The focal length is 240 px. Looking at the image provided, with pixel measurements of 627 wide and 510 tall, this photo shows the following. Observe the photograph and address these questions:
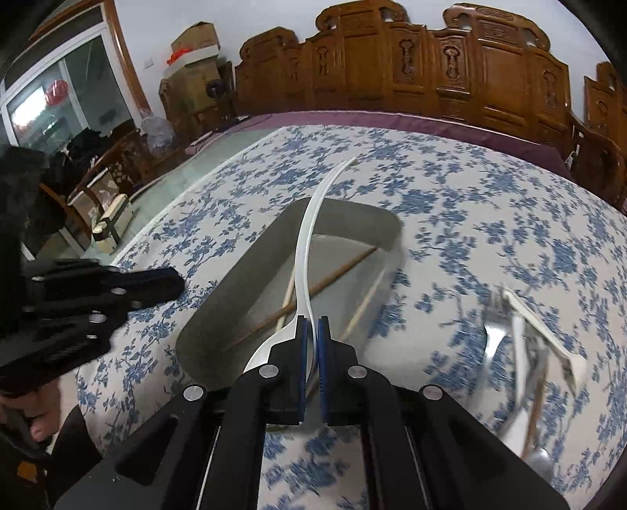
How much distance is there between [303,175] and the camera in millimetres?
408

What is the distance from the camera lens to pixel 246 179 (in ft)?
1.487

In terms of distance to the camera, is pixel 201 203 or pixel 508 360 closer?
pixel 508 360

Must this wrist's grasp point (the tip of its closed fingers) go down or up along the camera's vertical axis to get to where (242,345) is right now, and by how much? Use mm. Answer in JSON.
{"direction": "down", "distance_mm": 39}

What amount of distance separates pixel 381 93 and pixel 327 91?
32.9 centimetres

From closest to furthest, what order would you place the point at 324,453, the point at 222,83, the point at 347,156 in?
1. the point at 324,453
2. the point at 347,156
3. the point at 222,83

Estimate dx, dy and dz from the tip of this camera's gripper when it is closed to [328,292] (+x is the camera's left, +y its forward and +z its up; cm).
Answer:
(-1.4, 10.3, 1.0)

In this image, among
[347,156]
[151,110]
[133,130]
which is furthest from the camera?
[151,110]

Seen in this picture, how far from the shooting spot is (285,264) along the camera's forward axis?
0.881 ft

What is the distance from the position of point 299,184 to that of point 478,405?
1.257ft

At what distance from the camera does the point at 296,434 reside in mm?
151

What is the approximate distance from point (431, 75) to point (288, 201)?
1.035m

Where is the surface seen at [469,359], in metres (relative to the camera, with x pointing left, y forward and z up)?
(-0.130, 0.157, -0.078)

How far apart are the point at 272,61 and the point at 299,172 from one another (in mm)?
1397

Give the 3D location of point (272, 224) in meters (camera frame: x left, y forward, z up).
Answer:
(0.040, 0.238, 0.041)

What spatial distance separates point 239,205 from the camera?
385mm

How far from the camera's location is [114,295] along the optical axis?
97 mm

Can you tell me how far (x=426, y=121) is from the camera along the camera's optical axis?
0.807 m

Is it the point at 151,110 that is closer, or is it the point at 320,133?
the point at 320,133

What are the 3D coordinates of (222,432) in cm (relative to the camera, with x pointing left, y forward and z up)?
(2.4, 5.0, -4.5)

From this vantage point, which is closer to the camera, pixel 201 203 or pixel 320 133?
pixel 201 203

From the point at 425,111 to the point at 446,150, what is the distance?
2.402ft

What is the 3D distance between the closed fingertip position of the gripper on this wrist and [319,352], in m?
0.035

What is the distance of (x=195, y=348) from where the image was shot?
0.183 metres

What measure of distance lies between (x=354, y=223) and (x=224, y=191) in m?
0.306

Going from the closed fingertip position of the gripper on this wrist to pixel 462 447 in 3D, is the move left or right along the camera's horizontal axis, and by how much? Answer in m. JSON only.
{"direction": "right", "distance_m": 0.042}

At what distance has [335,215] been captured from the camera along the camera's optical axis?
0.257 m
